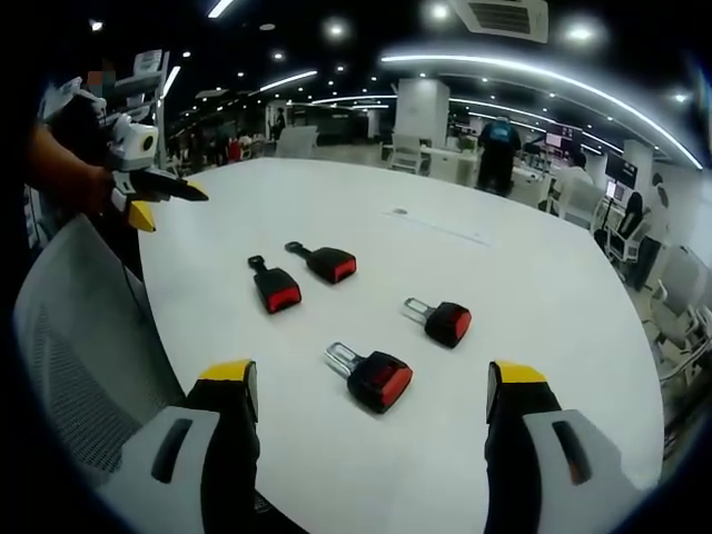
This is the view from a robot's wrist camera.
Q1. Quick one: the point at x=366, y=330 nearer the lens than the point at x=407, y=99?
A1. Yes.

Q2. What's the camera's distance to the point at x=520, y=257 (cm)?
A2. Approx. 47.1 centimeters.

Q3. How far does the point at x=392, y=293 lie from the point of view of this shot (cm)?
A3. Approx. 34.4 centimeters.

Q4. Depth estimate for the point at x=385, y=86, please. [cm]
A4. Approx. 449.3 centimeters.

Q5. Check whether the distance from the camera to the point at x=218, y=98 exceeds 830 centimeters.
A5. No.

Q6. Determine the distance from the point at x=332, y=342 to the point at x=392, y=293. [cm]
A6. Approx. 12.4 centimeters.

Q7. depth of the point at x=332, y=342
[cm]
A7. Approx. 26.0 centimeters.

